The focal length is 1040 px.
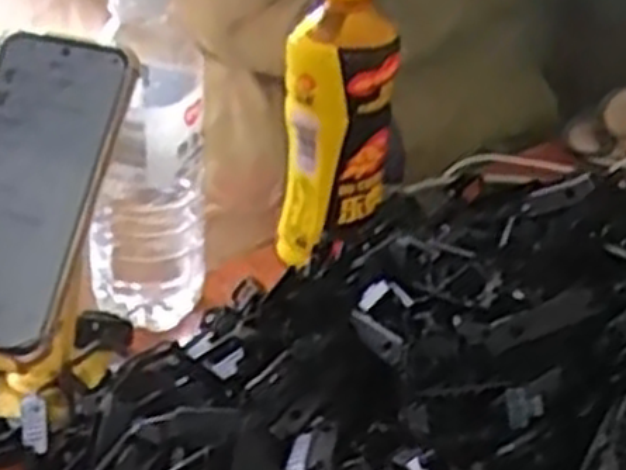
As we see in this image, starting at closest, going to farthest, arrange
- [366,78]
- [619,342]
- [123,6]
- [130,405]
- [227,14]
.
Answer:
[619,342], [130,405], [123,6], [366,78], [227,14]

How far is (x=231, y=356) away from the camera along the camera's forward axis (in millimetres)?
518

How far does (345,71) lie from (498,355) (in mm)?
254

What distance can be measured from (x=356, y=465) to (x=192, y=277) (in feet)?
0.854

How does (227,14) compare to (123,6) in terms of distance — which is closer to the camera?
(123,6)

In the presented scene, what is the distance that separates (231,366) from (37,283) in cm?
10.4

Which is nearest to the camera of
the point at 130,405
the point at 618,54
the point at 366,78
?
the point at 130,405

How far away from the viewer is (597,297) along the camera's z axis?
1.366 ft

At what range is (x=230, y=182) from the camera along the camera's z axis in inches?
31.63

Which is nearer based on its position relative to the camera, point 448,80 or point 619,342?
point 619,342

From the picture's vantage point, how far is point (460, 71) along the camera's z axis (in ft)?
2.937

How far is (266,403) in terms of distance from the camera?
1.491 ft

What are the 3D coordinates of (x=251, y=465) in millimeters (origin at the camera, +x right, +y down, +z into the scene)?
(-25, 94, 420)

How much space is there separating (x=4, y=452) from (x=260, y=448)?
0.168 m

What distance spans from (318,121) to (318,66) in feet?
0.121

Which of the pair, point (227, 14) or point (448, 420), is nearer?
point (448, 420)

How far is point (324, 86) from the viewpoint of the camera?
24.71 inches

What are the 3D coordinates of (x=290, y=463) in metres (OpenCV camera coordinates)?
(-0.009, 0.096, 0.432)

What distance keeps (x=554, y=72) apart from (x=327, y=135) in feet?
2.310

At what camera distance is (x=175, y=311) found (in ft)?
2.114

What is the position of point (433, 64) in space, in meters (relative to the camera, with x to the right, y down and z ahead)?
(0.099, -0.140, 0.870)

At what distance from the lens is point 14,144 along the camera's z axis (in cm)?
53.8

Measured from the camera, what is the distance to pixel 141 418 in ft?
1.631
